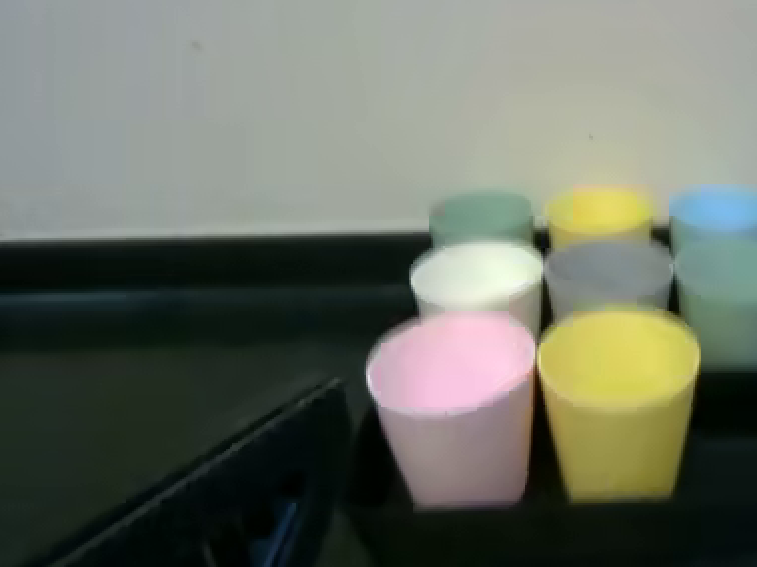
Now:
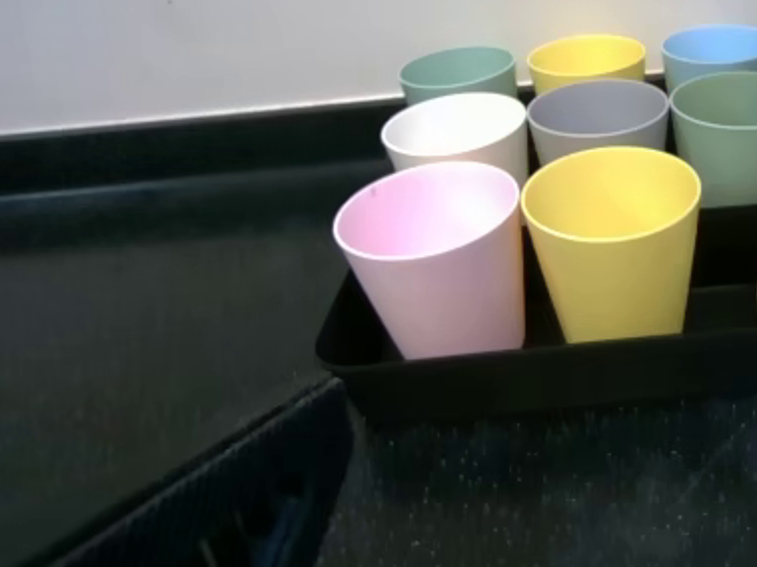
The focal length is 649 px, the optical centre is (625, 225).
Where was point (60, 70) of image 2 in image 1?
[116, 187]
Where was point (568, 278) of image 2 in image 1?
[574, 438]
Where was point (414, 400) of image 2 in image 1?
[421, 544]
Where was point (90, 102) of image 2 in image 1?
[136, 217]
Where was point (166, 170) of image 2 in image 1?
[195, 283]
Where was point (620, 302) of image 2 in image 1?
[620, 464]
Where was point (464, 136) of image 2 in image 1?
[486, 287]
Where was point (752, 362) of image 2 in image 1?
[738, 525]
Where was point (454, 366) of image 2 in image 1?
[463, 515]
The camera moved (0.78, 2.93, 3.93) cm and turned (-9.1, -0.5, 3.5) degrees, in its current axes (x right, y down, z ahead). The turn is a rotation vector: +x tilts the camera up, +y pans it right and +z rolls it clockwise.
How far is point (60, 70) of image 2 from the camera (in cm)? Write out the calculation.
In image 1: (116, 187)
Lens distortion: small
With the camera's turn undone = (116, 187) rotated by (9.1, 0.5, -3.5) degrees = (111, 114)
Disparity in x = 111 - 60 = 51 px
Pixels from centre = 111 - 625 = -514 px
Depth = (focal length * move right - pixels from centre * move ahead) / disparity = (649 * 0.78 - (-514) * 3.93) / 51 = (506.22 - (-2020.02)) / 51 = 2526.24 / 51 = 49.5 cm
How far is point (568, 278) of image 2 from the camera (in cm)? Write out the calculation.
In image 1: (574, 438)
Lens distortion: small
With the camera's turn undone = (574, 438) rotated by (9.1, 0.5, -3.5) degrees = (591, 331)
Disparity in y = 331 - 278 = 53 px
Pixels from centre = 331 - 225 = 106 px
Depth = (focal length * move down - pixels from centre * move ahead) / disparity = (649 * 2.93 - 106 * 3.93) / 53 = (1901.57 - 416.58) / 53 = 1484.99 / 53 = 28.0 cm
